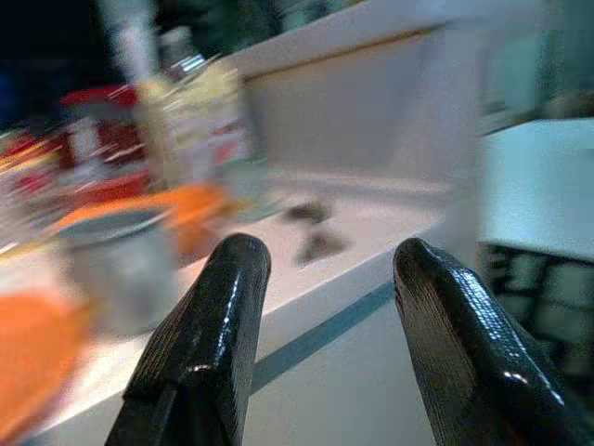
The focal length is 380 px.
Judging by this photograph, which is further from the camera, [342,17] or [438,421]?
[342,17]

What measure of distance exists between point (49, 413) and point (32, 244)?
411 millimetres

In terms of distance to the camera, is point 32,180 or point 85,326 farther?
point 32,180

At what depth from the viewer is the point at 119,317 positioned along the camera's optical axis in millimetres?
245

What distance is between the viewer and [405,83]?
412 millimetres

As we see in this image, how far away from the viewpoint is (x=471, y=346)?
6.1 centimetres

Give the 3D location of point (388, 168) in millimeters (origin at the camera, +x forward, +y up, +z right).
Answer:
(464, 66, 109)

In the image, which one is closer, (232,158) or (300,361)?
(300,361)

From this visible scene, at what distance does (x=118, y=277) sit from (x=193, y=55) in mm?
507

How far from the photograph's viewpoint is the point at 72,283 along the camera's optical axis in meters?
0.241

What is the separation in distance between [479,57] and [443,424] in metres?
0.409

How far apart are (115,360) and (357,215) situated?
302mm

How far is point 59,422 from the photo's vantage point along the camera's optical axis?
19.1cm

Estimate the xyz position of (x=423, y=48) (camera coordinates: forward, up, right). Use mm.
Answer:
(383, 177, 127)

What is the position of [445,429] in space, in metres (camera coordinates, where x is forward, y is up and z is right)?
(0.069, -0.038, 0.027)

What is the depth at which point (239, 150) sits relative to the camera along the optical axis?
60.5 centimetres

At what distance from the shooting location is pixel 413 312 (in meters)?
0.088

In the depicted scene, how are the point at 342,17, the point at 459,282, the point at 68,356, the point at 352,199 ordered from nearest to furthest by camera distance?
the point at 459,282, the point at 68,356, the point at 342,17, the point at 352,199

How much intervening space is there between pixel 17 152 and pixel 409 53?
0.538 meters

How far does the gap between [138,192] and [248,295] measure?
0.474m

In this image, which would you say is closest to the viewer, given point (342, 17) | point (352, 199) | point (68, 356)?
point (68, 356)

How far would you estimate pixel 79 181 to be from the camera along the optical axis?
0.554 m

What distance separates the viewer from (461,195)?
1.340 feet
